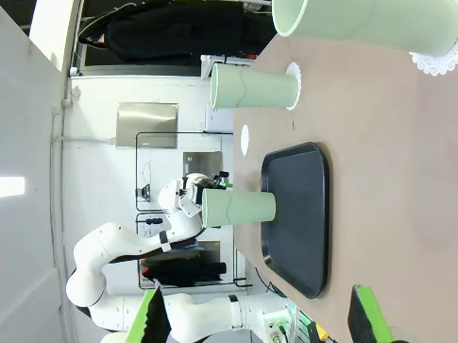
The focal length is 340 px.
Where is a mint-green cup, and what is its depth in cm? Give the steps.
Location: (225, 208)
Endpoints: (202, 208), (275, 208)
Span in pixels = 275 - 202 = 73 px
Real span ≈ 16.2 cm
Depth = focal length × real span / span in pixels = 340 × 16.2 / 73 = 75.5 cm
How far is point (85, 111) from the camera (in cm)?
404.7
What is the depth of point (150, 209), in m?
4.214
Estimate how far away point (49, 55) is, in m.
3.545
